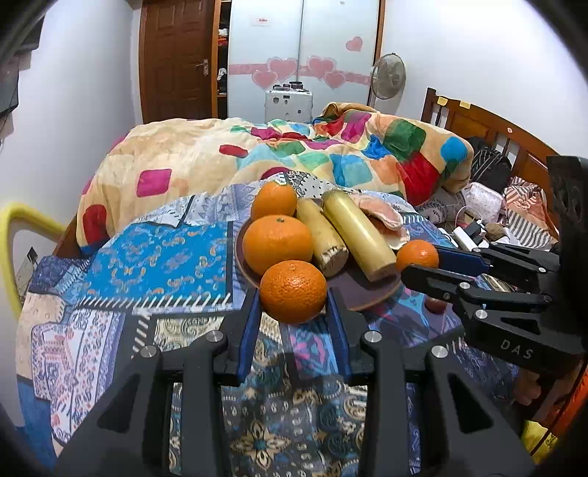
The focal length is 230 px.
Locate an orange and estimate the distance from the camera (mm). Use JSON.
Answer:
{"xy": [293, 290], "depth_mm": 109}

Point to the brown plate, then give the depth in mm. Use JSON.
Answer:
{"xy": [371, 291], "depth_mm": 202}

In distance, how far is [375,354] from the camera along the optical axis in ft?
0.220

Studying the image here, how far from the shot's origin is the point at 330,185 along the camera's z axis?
1.569 ft

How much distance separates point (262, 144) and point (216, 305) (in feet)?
1.685

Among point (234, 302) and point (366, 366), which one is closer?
point (366, 366)

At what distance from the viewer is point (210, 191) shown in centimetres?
45.6

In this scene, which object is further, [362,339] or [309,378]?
[309,378]

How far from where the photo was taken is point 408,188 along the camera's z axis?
572 millimetres

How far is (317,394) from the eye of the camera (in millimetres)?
138

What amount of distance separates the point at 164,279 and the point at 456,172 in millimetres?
831

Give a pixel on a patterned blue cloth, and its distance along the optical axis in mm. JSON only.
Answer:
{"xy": [158, 257], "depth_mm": 238}

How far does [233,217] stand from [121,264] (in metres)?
0.239

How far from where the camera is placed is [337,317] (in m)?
0.093

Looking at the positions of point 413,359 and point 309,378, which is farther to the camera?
point 309,378

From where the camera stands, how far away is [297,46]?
1.438 m

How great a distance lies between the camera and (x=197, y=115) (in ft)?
6.764

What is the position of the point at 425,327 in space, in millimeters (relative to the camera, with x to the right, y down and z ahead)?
(129, 89, 183)

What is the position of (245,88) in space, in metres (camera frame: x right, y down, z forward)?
(-0.426, -1.274, 1.611)

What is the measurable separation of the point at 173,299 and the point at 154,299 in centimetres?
2.3
